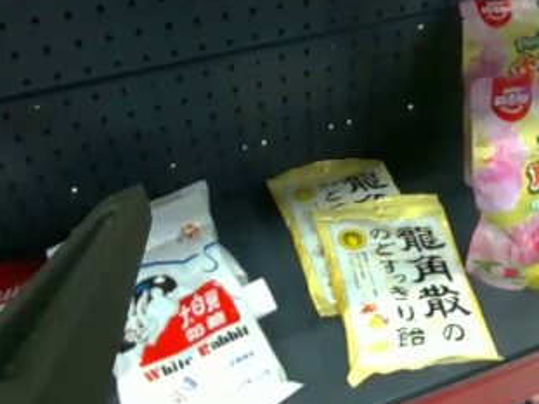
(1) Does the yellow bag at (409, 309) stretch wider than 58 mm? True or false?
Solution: True
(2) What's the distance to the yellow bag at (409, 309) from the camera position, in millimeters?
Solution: 489 mm
